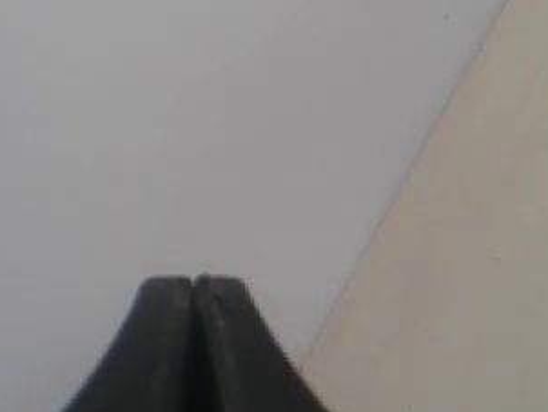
How far into the scene is point (478,294), counting from the camera? Round it.
Answer:
About 56 centimetres from the camera.
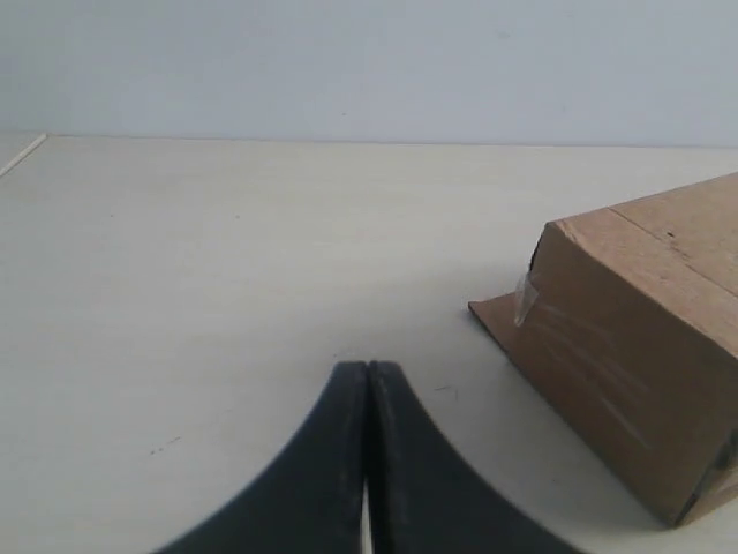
How far into the scene is point (654,515), counting from the camera? Round it.
Answer:
About 29 centimetres from the camera.
